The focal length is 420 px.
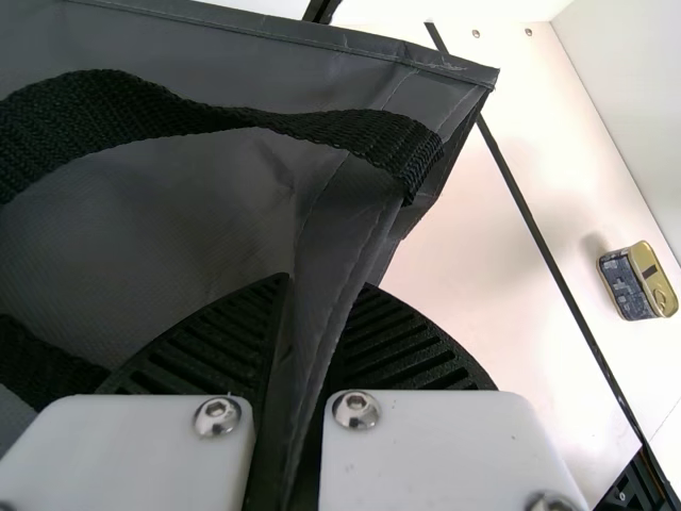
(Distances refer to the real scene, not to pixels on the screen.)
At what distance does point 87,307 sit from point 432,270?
0.323 meters

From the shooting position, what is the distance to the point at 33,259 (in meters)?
0.180

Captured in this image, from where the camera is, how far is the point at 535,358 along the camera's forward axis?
1.507 ft

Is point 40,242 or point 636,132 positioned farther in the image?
point 636,132

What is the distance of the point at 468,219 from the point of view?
47.5 centimetres

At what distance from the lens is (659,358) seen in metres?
0.565

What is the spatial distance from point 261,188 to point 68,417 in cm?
16.1

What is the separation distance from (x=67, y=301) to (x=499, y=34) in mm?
671

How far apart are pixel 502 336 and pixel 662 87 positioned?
0.489 metres

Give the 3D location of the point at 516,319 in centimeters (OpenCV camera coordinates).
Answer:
(19.7, 7.9, 46.3)

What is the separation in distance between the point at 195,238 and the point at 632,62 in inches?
29.04

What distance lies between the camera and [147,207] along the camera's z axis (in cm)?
20.6

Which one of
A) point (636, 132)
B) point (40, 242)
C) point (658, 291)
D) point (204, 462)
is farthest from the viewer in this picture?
point (636, 132)

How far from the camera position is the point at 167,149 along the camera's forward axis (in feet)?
0.705

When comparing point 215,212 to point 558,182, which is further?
point 558,182

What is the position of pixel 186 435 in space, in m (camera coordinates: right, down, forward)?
(-0.025, 0.031, 0.067)

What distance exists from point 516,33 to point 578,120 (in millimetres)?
169

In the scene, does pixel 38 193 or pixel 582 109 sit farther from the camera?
pixel 582 109

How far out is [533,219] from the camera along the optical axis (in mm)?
530

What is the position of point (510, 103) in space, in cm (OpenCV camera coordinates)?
(24.0, -20.5, 58.3)

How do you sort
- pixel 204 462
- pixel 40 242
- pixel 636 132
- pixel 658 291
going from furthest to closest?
pixel 636 132, pixel 658 291, pixel 40 242, pixel 204 462

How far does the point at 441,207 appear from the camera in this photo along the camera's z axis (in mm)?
461

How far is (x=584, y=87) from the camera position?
699 mm
